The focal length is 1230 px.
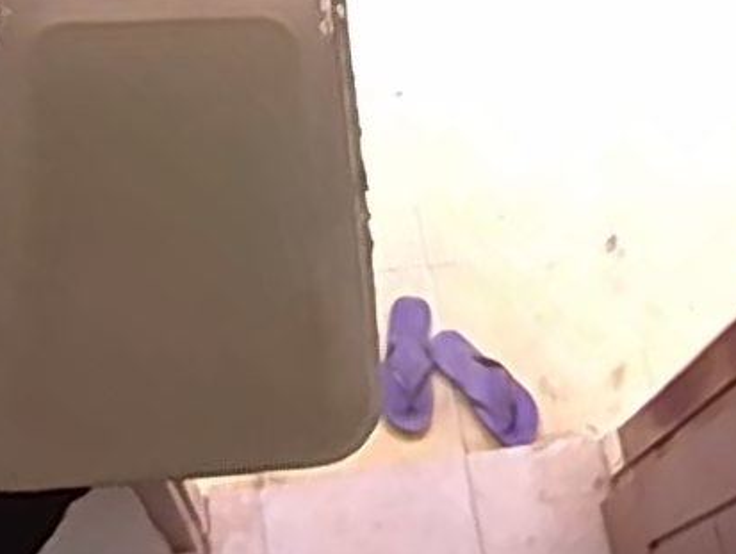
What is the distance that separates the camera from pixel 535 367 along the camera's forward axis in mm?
2493

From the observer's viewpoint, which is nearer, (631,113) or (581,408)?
(581,408)

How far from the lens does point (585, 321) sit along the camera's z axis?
2.495m

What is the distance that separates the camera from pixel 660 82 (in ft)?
8.967

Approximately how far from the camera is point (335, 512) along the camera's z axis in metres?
2.319

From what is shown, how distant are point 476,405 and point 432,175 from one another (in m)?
0.506

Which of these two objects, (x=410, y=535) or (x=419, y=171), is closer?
(x=410, y=535)

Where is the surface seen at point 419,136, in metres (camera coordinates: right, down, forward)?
(0.110, -0.299, 2.611)

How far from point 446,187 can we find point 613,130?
39.7cm

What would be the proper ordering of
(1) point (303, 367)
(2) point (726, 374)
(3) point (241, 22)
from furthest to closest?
(2) point (726, 374), (3) point (241, 22), (1) point (303, 367)

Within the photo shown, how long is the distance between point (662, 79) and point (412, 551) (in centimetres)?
118.2

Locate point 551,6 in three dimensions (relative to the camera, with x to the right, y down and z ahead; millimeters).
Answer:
(423, -624, 2834)

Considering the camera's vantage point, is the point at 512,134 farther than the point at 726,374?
Yes

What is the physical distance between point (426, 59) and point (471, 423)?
2.676 feet

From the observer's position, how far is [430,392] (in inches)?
94.44

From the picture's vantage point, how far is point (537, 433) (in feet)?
7.807

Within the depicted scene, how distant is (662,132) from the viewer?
266.0cm

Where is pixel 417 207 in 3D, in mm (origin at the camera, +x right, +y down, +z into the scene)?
(104, -146, 2582)

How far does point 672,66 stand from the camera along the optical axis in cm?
275.6

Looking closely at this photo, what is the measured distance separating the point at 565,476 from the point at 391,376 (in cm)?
37.8

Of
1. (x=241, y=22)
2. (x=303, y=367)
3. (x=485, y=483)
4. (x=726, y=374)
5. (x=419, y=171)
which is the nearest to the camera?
(x=303, y=367)

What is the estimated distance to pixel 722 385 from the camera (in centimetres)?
179.8

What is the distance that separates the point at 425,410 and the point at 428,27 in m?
0.878
